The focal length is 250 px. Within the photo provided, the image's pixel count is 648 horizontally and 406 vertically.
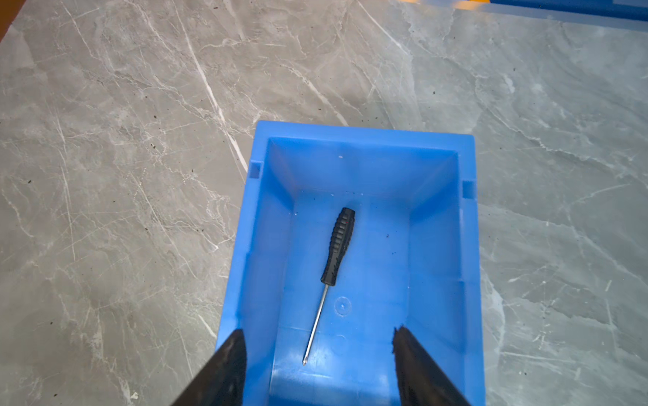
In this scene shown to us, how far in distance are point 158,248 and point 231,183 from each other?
0.10 metres

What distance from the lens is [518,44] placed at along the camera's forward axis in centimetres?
31.0

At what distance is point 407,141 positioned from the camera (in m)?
0.17

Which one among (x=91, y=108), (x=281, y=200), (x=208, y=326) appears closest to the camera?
(x=281, y=200)

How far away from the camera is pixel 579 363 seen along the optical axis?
23.2 cm

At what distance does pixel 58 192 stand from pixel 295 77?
0.32 m

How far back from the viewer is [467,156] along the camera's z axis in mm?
165

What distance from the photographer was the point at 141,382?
25.0 cm

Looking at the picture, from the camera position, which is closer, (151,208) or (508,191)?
(508,191)

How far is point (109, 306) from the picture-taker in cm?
26.8

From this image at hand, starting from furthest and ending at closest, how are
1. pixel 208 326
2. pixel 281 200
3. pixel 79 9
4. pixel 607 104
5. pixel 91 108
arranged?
pixel 79 9
pixel 91 108
pixel 607 104
pixel 208 326
pixel 281 200

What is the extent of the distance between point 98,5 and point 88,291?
15.55 inches

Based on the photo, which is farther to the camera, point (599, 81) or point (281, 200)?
point (599, 81)

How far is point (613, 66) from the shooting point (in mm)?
295

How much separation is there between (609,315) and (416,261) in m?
0.18

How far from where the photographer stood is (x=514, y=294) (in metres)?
0.25

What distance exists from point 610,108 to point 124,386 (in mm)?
592

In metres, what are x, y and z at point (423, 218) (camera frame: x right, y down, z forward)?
(0.089, 0.013, 0.226)

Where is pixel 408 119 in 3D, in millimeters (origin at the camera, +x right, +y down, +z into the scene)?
(100, -93, 296)

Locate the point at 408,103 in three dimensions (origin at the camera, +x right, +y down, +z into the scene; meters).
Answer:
(0.101, -0.112, 0.300)

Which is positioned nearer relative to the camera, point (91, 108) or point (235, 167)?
point (235, 167)

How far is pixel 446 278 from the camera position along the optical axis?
0.551 feet

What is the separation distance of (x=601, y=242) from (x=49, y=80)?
2.301 ft
